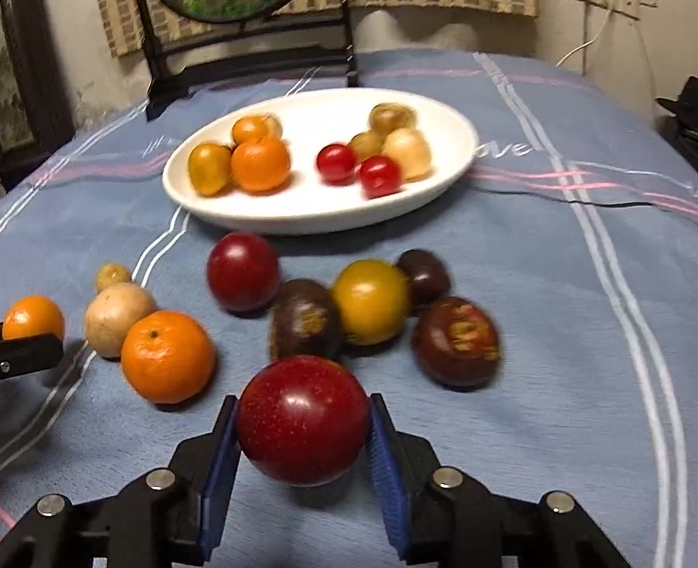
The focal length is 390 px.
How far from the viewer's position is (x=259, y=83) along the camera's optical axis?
0.582 m

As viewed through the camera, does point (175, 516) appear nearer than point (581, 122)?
Yes

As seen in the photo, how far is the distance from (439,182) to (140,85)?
4.922 ft

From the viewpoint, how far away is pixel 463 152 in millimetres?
270

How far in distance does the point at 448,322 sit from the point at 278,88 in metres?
0.528

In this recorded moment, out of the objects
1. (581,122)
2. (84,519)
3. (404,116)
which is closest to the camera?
(84,519)

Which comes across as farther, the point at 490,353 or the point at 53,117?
the point at 53,117

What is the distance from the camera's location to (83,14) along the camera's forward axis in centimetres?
98.5

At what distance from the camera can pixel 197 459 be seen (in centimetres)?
7.9

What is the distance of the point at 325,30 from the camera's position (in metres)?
1.039

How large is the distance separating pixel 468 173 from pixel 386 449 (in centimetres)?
25.3

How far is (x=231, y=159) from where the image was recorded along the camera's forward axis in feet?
0.906

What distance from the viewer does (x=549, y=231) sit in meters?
0.234

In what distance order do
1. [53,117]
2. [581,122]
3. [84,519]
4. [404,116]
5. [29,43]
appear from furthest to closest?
1. [53,117]
2. [29,43]
3. [581,122]
4. [404,116]
5. [84,519]

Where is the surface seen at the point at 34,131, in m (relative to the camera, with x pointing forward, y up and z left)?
(1.146, 0.692, 1.311)

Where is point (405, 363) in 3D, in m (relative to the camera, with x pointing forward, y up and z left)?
(0.170, -0.035, -0.026)

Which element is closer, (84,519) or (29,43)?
(84,519)

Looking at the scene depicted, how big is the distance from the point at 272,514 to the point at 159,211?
0.261 meters

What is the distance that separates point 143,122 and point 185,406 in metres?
0.555

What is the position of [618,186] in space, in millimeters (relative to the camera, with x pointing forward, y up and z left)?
(258, 84, -227)

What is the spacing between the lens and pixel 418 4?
2.872 feet

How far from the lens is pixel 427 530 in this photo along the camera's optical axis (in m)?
0.063

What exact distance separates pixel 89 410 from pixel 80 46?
5.631 ft
